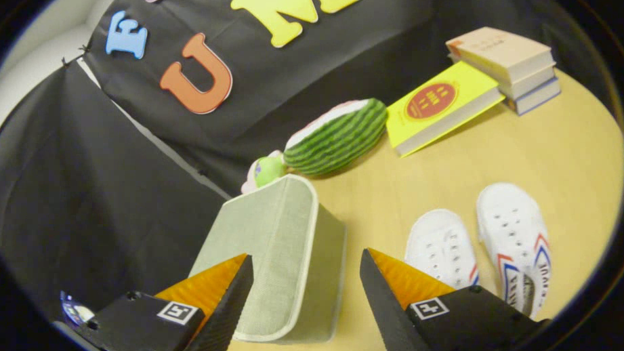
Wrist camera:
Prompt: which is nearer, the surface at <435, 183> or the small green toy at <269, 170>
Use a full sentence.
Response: Of the surface at <435, 183> and the small green toy at <269, 170>, the lower depth value goes to the surface at <435, 183>.

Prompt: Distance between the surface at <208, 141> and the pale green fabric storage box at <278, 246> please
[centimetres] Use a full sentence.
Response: The surface at <208, 141> and the pale green fabric storage box at <278, 246> are 79.9 cm apart.

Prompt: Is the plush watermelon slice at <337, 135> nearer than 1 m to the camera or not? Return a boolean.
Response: True

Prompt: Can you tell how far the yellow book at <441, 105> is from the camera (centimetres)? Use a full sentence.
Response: From where the picture was taken, the yellow book at <441, 105> is about 38.9 cm away.

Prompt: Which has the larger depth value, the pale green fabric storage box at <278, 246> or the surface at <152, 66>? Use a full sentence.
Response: Between the pale green fabric storage box at <278, 246> and the surface at <152, 66>, the one lying at greater depth is the surface at <152, 66>.

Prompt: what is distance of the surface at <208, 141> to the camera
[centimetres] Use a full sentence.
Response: The surface at <208, 141> sits 88.1 cm from the camera.

